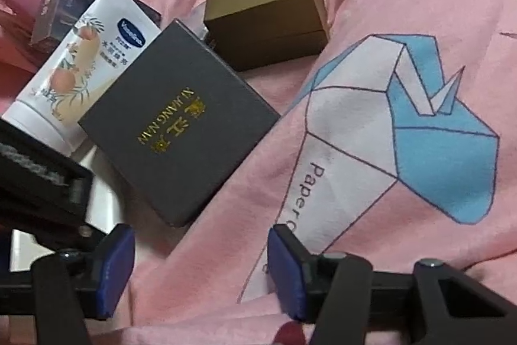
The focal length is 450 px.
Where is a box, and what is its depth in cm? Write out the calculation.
Position in the image: (178, 119)
Opposite edges: (126, 179), (230, 68)
Size in the image = sqrt((230 - 126)^2 + (179 - 68)^2) = 152 px
True size ≈ 7.5 cm
Depth = focal length * true size / size in the image = 450 * 7.5 / 152 = 22.2 cm
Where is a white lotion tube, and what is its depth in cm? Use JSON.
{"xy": [109, 36], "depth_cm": 24.1}
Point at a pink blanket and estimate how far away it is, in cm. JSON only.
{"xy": [487, 113], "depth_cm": 12.6}
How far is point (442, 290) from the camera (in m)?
0.078
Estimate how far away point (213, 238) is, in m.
0.200
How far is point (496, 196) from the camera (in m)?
0.112
